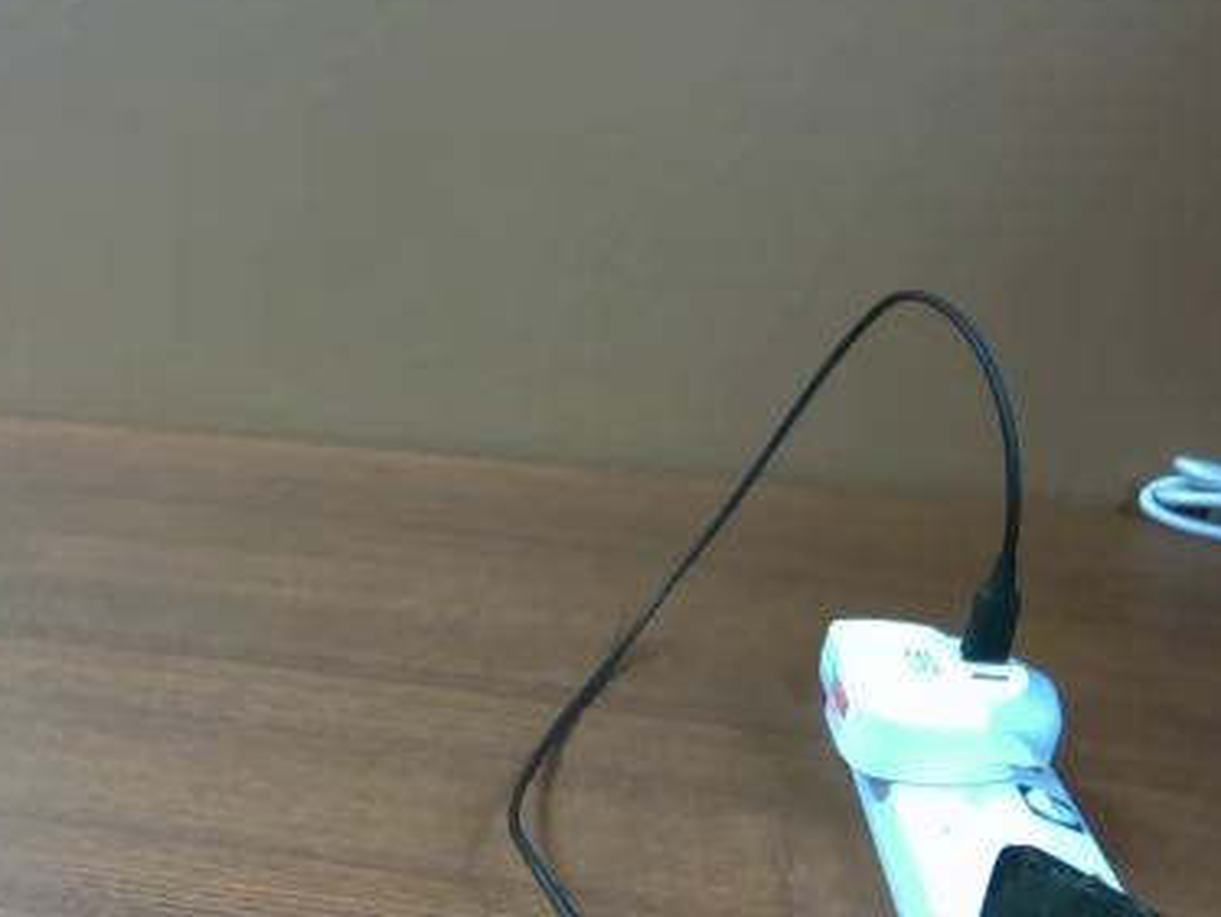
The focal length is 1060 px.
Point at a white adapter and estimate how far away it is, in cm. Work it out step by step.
Pixel: (941, 722)
Edge pixels: (885, 871), (1073, 807)
Apparent span = sqrt((1073 - 885)^2 + (871 - 807)^2) = 199 px
Physical span: about 6.6 cm
Distance = focal length * physical span / apparent span = 1060 * 6.6 / 199 = 35.2 cm
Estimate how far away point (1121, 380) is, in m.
0.574
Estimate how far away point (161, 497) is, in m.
0.570
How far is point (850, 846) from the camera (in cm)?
35.3
